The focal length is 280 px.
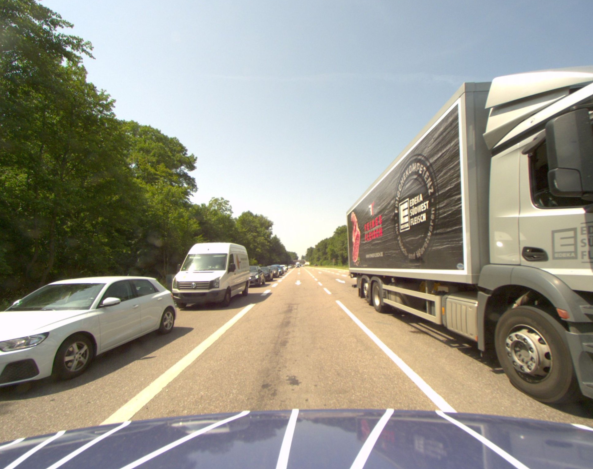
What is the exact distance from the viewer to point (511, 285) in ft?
10.1

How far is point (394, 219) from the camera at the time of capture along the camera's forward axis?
21.2ft

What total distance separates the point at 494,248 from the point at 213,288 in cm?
850

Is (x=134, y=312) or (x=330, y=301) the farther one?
(x=330, y=301)

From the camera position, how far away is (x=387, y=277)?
695 cm

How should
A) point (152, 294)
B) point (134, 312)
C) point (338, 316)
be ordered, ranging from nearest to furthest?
1. point (134, 312)
2. point (152, 294)
3. point (338, 316)

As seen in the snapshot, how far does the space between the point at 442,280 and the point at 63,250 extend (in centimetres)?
2034

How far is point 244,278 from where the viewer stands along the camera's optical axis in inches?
530

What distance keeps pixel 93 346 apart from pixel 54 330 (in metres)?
0.60

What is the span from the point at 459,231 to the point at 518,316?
1278 mm

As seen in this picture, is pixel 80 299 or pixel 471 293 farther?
pixel 80 299

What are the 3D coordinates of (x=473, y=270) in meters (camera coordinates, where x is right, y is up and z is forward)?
(2.42, -0.51, 3.79)

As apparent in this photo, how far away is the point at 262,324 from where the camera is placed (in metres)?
7.65

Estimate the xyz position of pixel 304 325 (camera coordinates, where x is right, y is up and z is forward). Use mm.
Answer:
(243, -2470, 7321)

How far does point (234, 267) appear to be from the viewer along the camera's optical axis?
11.9m

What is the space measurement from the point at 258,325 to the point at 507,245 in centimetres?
604

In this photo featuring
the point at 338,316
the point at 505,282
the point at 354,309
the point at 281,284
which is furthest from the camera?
the point at 281,284

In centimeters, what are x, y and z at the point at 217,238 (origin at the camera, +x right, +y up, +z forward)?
(-1321, -75, 4764)

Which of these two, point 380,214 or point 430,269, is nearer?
point 430,269

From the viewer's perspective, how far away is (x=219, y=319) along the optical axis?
8.67 meters

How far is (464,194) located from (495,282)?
125 centimetres

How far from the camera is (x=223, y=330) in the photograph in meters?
7.03

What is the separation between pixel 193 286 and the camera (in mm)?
9714
